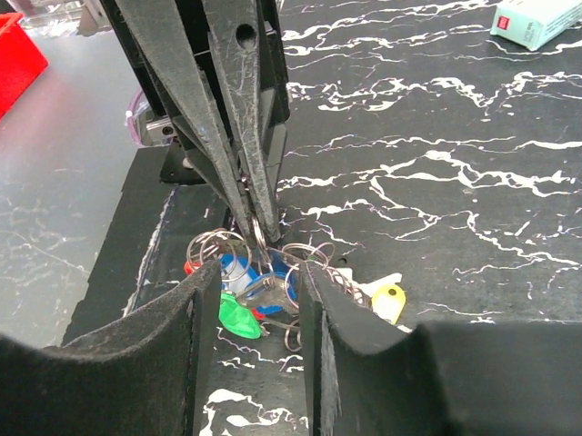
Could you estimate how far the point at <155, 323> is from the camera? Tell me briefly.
In camera coordinates, the point at <155, 323> has a depth of 8 centimetres.

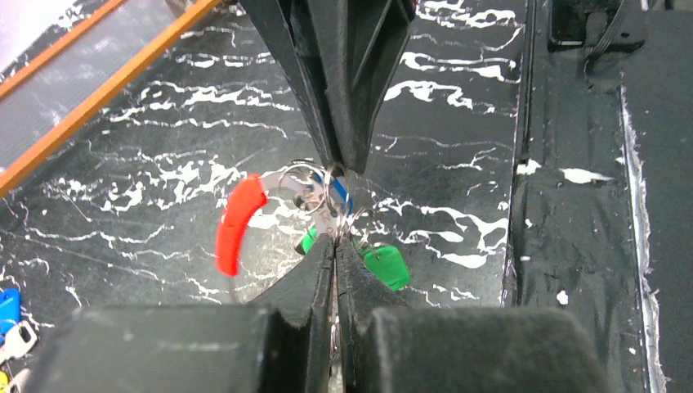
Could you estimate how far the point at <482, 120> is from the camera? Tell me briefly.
In camera coordinates, the point at <482, 120> has a depth of 28 centimetres.

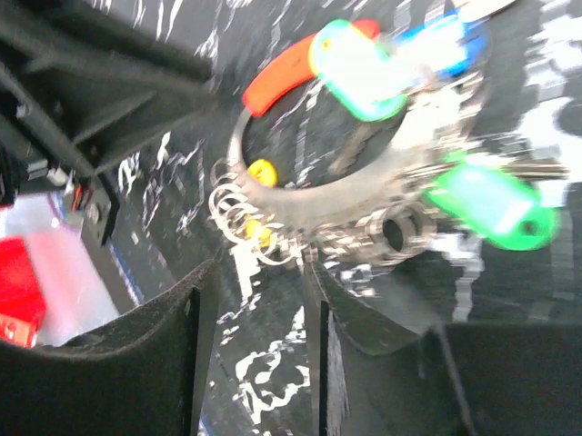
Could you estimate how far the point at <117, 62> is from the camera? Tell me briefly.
In camera coordinates, the point at <117, 62> has a depth of 18 centimetres.

